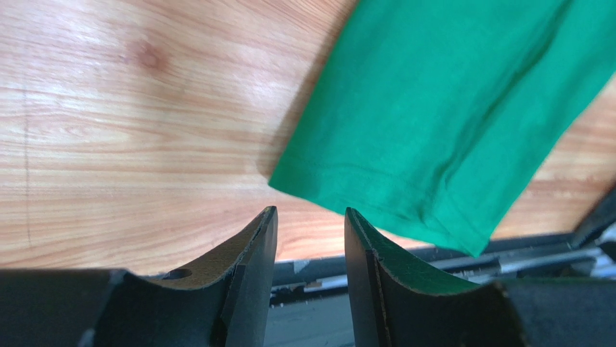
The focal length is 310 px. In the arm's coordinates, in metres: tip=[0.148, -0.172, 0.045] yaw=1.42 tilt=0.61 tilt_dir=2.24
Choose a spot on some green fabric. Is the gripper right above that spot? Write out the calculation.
Green fabric: at (458, 83)
Going straight down, the gripper lands at: (281, 182)
Error right in the picture ≈ 0.124 m
Error up in the picture ≈ 0.049 m
Picture right, in the arm's axes = (cos(yaw), sin(yaw)) = (cos(1.42), sin(1.42)) = (0.150, 0.989)
Picture up, in the arm's axes = (-sin(yaw), cos(yaw)) = (-0.989, 0.150)
Move = error right × picture right + error up × picture up = 0.124 × (0.150, 0.989) + 0.049 × (-0.989, 0.150) = (-0.030, 0.130) m
New position = tip + move = (0.148, -0.172) + (-0.030, 0.130) = (0.118, -0.042) m
Length of the move = √((-0.030)² + 0.130²) = 0.133 m
Lined up (within 0.02 m)? 0.133 ≥ 0.02, so no
